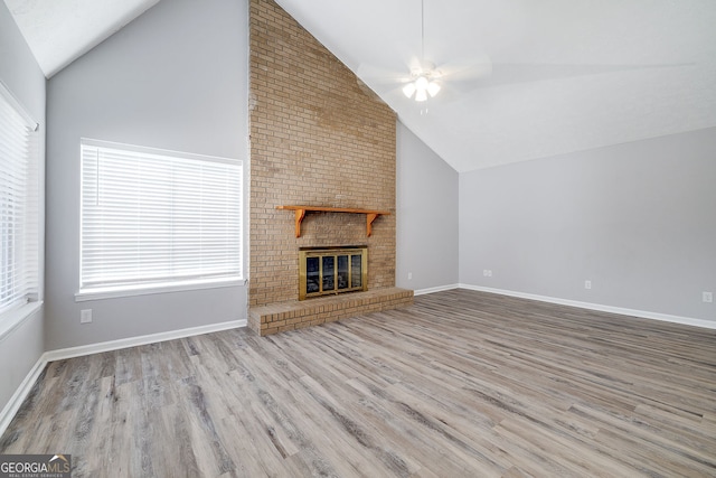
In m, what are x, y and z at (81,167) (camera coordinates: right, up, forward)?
(-2.60, 0.67, 2.86)

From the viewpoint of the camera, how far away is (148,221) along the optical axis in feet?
10.6

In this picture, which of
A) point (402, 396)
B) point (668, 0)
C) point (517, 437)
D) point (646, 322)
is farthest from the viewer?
point (646, 322)

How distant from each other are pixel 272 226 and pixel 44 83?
2386 millimetres

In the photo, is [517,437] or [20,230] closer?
[517,437]

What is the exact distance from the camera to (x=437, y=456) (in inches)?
61.6

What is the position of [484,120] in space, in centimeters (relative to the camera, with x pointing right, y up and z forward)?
(198, 185, 475)

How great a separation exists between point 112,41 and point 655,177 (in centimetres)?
656

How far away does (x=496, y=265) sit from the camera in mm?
5832

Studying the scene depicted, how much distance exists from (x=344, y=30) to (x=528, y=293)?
200 inches

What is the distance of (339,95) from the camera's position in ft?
15.1

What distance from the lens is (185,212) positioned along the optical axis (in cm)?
344

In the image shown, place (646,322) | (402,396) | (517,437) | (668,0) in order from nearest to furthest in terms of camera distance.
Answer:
(517,437) < (402,396) < (668,0) < (646,322)

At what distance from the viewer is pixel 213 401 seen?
2082 millimetres

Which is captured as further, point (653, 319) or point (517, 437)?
point (653, 319)

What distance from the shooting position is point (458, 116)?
4875mm

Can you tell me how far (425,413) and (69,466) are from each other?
6.22ft

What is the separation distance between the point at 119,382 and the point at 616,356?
4289 millimetres

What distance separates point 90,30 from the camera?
2506mm

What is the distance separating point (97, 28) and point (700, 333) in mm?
6867

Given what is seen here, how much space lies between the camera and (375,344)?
10.3 feet

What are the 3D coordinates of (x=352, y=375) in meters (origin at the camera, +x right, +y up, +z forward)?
(-0.04, -1.10, 2.46)

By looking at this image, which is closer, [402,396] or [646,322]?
[402,396]
